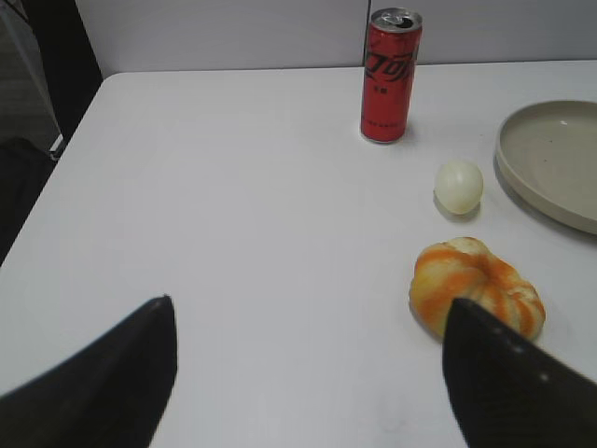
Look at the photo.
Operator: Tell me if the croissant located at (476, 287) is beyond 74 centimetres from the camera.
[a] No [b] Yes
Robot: [a] No
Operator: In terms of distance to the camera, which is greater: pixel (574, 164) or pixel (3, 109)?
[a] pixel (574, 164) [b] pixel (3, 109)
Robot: [b] pixel (3, 109)
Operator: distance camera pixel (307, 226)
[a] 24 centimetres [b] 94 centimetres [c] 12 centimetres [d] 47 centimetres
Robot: [d] 47 centimetres
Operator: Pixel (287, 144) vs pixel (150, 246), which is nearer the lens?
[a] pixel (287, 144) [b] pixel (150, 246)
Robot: [b] pixel (150, 246)
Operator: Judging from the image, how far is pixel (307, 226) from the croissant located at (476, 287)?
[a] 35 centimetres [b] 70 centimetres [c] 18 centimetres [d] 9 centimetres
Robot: [c] 18 centimetres
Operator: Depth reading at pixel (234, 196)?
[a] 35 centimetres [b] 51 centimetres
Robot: [b] 51 centimetres
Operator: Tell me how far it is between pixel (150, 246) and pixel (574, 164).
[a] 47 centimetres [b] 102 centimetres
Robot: [a] 47 centimetres
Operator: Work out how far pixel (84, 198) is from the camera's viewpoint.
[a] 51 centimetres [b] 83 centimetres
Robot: [a] 51 centimetres
